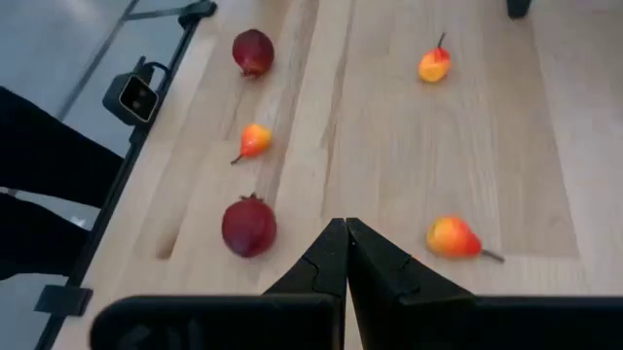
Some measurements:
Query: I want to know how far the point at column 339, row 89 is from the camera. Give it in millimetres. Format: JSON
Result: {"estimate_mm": 336}
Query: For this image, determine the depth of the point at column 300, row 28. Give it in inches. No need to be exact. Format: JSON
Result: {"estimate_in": 16}
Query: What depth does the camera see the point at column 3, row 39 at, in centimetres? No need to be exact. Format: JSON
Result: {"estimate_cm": 254}
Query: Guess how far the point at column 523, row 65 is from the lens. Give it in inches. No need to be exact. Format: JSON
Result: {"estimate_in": 12}
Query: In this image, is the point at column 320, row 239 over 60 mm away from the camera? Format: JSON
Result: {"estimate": true}
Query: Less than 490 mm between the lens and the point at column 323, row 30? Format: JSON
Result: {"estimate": true}
